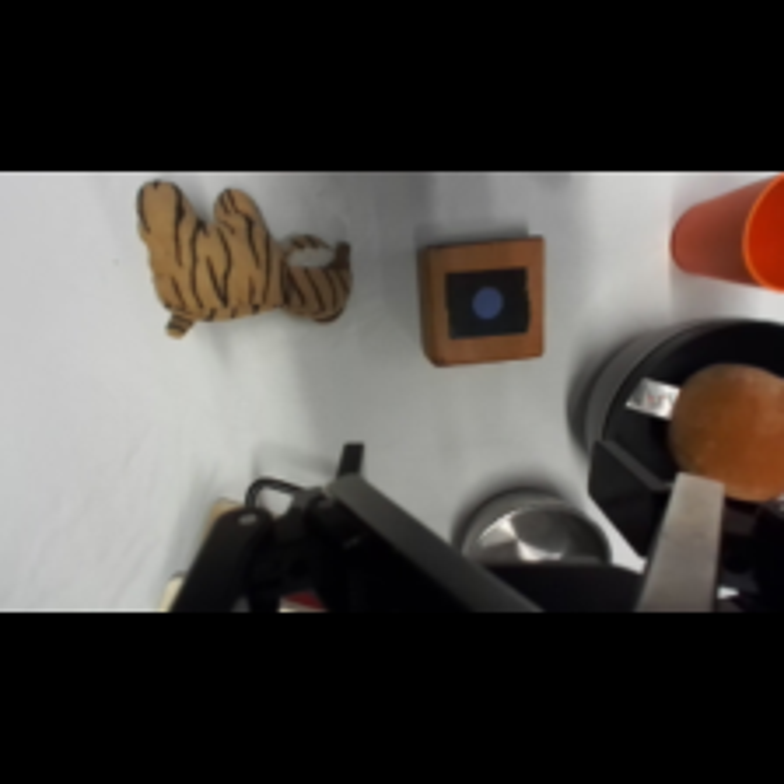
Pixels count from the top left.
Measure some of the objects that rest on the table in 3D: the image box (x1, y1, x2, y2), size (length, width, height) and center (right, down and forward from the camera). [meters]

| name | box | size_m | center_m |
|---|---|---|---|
| tiger plush toy | [136, 182, 354, 340] | [0.122, 0.087, 0.072] | [-0.091, -0.092, 0.295] |

